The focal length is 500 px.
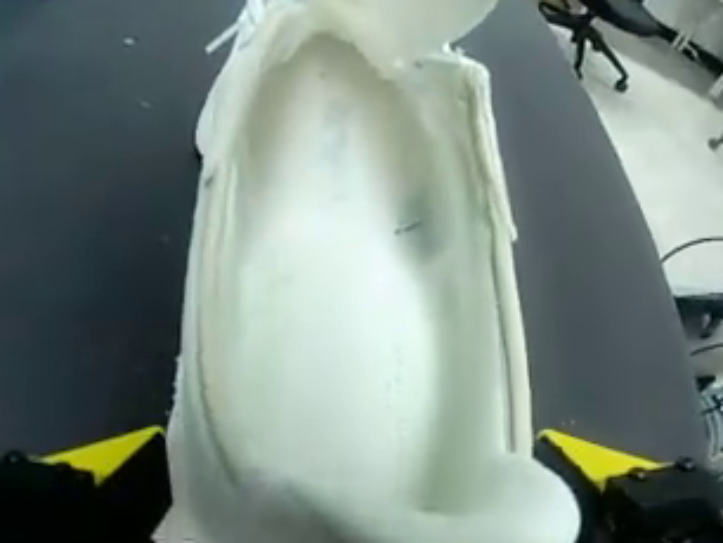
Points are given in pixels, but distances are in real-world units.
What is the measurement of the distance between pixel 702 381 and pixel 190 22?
123.4cm

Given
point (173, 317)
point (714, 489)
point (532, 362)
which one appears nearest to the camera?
point (714, 489)

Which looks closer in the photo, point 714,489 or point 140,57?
point 714,489

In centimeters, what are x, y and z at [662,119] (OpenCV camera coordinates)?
(159.9, -79.6, 219.9)

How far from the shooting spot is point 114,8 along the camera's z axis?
26.4 cm

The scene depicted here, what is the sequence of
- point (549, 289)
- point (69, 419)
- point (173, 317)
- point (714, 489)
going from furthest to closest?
1. point (549, 289)
2. point (173, 317)
3. point (69, 419)
4. point (714, 489)

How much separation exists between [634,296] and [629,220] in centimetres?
6.5

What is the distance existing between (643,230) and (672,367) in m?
0.10

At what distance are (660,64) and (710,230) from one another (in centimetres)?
162.2

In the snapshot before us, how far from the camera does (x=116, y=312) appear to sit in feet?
0.56

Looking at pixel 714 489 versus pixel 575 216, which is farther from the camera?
pixel 575 216

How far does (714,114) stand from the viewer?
2.67 m

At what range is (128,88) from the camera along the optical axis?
0.23m

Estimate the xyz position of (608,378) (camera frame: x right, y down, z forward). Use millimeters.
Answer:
(124, 54, 225)

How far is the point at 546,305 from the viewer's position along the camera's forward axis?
0.24m

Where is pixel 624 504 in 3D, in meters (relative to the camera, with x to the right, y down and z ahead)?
(0.043, 0.038, 0.066)

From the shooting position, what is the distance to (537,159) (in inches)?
11.79

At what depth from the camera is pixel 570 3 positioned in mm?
2441

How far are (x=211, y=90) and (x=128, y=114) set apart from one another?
4.7cm

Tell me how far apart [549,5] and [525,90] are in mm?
2485

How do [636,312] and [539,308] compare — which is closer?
[539,308]

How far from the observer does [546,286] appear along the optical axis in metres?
0.24

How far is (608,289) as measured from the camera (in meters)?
0.26
